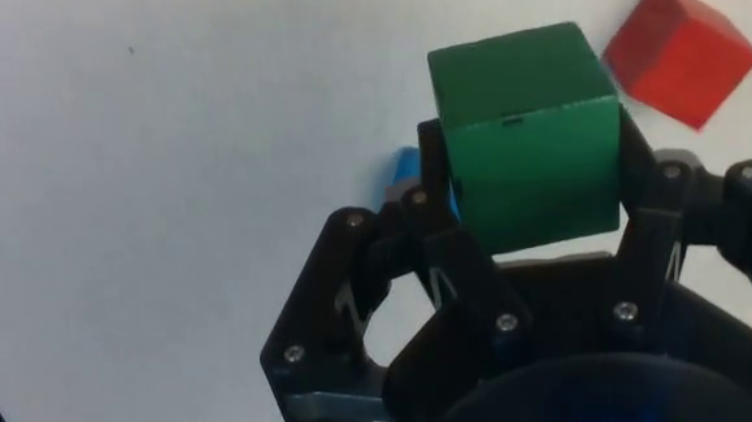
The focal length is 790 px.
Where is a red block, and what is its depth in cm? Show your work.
Position in the image: (679, 53)
Edges: (626, 20), (730, 93)
Size in pixels = sqrt((730 - 626)^2 + (93 - 20)^2) = 127 px
Actual size ≈ 6.8 cm
Depth = focal length * actual size / size in pixels = 790 * 6.8 / 127 = 42.3 cm
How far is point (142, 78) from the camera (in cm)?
43.3
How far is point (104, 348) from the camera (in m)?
0.56
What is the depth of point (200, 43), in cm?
42.3
